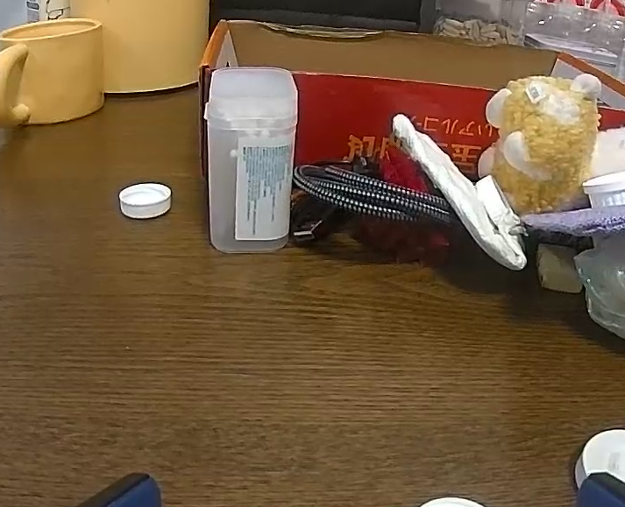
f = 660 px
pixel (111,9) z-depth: 21.9 inches
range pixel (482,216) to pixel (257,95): 4.9 inches
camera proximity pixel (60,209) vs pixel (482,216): pixel (482,216)
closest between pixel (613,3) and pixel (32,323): pixel (32,323)
